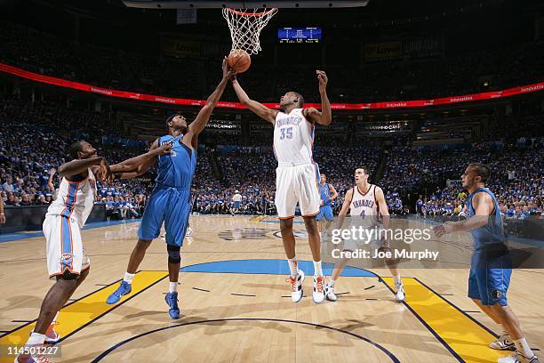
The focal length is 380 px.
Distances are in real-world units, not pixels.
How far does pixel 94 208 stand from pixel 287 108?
1395 centimetres

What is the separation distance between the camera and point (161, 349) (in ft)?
10.1

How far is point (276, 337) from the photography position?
340 cm

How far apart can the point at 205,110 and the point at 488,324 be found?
3628 millimetres

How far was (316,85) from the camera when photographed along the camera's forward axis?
34.3 meters

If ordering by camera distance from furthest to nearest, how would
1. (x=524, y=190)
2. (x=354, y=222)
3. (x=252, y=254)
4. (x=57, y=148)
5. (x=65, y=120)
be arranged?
(x=65, y=120) → (x=57, y=148) → (x=524, y=190) → (x=252, y=254) → (x=354, y=222)

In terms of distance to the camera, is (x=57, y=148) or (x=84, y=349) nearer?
(x=84, y=349)

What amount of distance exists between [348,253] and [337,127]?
31789 mm

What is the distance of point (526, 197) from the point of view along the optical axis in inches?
636

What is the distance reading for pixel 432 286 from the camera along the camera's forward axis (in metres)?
5.51

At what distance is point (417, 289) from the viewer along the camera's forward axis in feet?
17.4

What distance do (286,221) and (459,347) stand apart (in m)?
1.99

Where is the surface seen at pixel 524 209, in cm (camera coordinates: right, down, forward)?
(875, 97, 1320)

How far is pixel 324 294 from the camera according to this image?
454 cm

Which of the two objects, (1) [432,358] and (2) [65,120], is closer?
(1) [432,358]

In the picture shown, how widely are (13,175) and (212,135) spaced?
20818 mm

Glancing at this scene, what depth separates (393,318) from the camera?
13.1 ft

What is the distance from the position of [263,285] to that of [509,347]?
311 cm

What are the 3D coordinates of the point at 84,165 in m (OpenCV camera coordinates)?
(-1.46, -0.12, 2.96)

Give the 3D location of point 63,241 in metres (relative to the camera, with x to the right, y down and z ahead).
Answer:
(-1.66, 0.48, 3.03)

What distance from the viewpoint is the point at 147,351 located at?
3.03 metres

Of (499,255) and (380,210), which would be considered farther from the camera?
(380,210)

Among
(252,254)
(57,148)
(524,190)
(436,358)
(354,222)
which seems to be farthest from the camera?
(57,148)
